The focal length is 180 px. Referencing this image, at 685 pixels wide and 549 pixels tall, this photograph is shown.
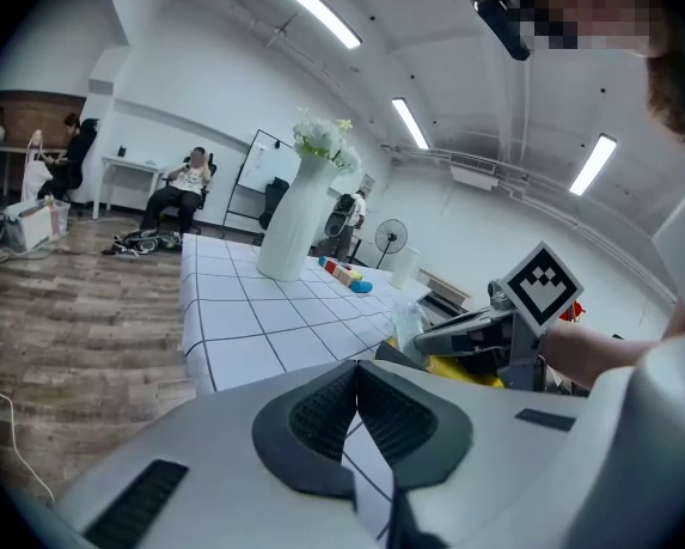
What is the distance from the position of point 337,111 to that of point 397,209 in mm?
2666

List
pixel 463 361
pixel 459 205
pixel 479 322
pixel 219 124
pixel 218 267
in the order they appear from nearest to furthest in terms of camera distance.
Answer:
pixel 479 322
pixel 463 361
pixel 218 267
pixel 219 124
pixel 459 205

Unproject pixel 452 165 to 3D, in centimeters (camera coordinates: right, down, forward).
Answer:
(209.3, -211.0, 279.5)

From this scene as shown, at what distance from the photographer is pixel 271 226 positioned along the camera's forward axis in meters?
0.32

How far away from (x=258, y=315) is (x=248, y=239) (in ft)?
10.04

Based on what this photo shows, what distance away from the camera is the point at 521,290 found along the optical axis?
0.12 metres

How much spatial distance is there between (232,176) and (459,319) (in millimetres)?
3373

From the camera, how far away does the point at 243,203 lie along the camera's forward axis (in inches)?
106.98

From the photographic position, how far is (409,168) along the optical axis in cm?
421.3

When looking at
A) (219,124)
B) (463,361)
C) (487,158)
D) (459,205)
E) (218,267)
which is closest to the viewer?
(463,361)

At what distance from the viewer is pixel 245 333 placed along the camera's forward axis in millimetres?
187

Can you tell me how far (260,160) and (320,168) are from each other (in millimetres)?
2981

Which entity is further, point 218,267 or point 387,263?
point 387,263

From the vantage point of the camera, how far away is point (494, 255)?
9.533 ft

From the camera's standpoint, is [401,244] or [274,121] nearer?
[274,121]

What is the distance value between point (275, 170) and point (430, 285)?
12.083 ft

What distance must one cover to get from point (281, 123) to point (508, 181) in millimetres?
4152

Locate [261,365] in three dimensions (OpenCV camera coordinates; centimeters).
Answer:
(-7.9, 8.8, 15.8)

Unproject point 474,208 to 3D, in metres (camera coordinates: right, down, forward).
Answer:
(2.823, -1.428, 3.199)

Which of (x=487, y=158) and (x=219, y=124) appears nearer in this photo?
(x=219, y=124)

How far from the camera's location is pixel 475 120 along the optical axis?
1.98m

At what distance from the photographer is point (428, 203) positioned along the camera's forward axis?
385.8cm

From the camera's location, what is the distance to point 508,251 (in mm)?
2724
